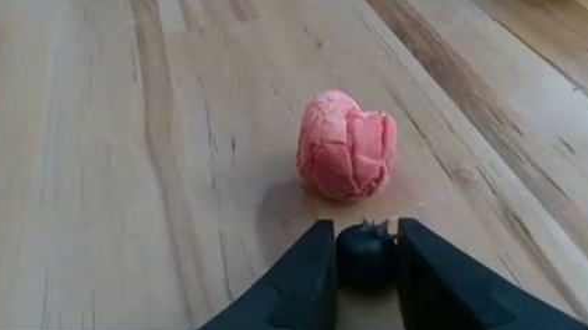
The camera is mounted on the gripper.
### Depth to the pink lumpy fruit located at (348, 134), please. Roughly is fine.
11cm.

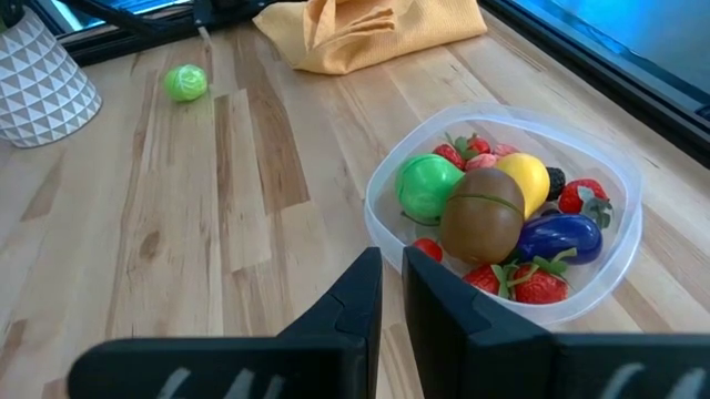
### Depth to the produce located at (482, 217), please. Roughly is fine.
22cm.

